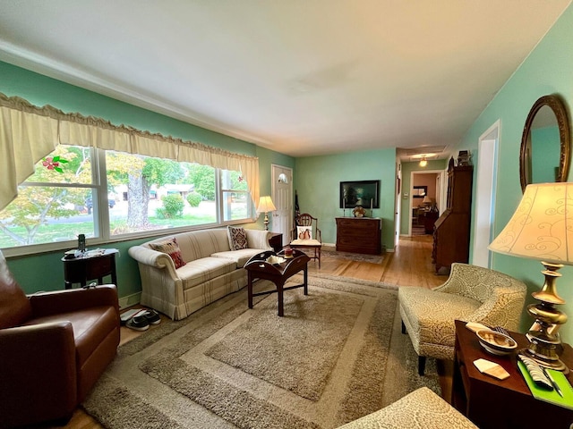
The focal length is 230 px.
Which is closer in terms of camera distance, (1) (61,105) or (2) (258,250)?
(1) (61,105)

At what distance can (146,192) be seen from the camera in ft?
10.1

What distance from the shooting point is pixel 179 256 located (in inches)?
112

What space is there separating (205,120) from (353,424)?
368 centimetres

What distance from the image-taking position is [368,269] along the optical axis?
4.15 metres

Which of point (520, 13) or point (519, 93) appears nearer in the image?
point (520, 13)

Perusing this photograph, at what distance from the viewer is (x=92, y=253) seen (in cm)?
222

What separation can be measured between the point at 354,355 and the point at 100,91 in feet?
12.0

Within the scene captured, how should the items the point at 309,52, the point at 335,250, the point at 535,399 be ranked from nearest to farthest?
the point at 535,399 < the point at 309,52 < the point at 335,250

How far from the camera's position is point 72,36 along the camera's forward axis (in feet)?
5.41

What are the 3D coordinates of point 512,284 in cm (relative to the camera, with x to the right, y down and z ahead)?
(156, 48, 156)

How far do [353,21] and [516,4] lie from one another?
96 centimetres

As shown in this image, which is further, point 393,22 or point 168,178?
point 168,178

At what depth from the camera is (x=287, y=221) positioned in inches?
242

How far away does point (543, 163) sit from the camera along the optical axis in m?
1.60

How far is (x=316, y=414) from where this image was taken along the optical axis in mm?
1343

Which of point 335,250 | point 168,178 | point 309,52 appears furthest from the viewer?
point 335,250

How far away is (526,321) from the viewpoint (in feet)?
5.82

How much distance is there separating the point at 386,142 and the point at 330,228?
2482 millimetres

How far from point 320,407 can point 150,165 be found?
3273 mm

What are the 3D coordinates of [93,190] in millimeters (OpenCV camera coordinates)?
(-2158, -265, 2535)

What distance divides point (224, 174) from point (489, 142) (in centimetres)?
407

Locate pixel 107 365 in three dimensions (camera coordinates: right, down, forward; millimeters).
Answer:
(-1368, 1155, 1735)
